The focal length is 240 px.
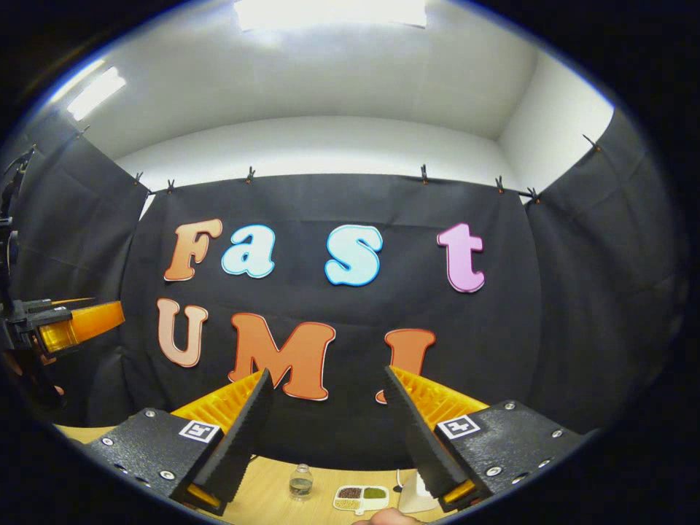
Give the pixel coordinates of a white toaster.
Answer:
[415,492]

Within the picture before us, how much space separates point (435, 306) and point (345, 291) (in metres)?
0.293

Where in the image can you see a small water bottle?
[300,482]

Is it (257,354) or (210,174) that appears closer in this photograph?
(257,354)

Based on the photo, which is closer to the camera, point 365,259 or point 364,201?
point 365,259

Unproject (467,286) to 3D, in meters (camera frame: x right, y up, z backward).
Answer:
(0.394, -0.089, -0.702)

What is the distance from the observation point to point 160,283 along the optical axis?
2.449 feet

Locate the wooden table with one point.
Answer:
(265,496)

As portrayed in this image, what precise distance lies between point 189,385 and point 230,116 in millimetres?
2280

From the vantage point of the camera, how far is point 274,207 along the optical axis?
0.871 metres

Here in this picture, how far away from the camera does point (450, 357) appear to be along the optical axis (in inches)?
25.24

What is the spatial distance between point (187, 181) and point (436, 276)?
1.978 meters

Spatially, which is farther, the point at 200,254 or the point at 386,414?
the point at 200,254

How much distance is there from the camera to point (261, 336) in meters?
0.652

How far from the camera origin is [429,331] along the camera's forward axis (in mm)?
665

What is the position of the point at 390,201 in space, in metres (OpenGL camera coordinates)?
(0.159, 0.264, -0.859)

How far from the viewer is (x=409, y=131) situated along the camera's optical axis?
1.703m

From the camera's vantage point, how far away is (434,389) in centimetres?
10.7

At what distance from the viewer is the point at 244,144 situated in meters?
1.563

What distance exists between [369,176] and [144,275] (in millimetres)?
1142
